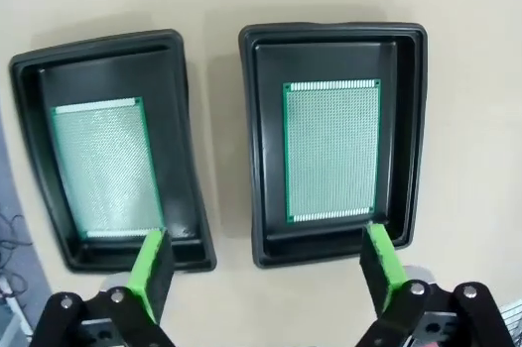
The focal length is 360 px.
Q1. How much jaw opening does the inner tray at [331, 150] require in mm? Use a full sentence.
A1. Side to side, the width of the inner tray at [331, 150] is about 79 millimetres.

Q2. Camera-to-inner tray at [331, 150] range in mm? Use a full sentence.
A2. The z-distance from the camera to the inner tray at [331, 150] is 288 millimetres.

Q3. Estimate the true distance between the inner tray at [331, 150] and the outer tray at [106, 167]. (in mm) Use a full sentence.
A3. The direct distance between the inner tray at [331, 150] and the outer tray at [106, 167] works out to 185 millimetres.

Q4. Quick one: depth of the outer tray at [106, 167] in mm? Use a full sentence.
A4. From where the picture was taken, the outer tray at [106, 167] is about 270 millimetres away.

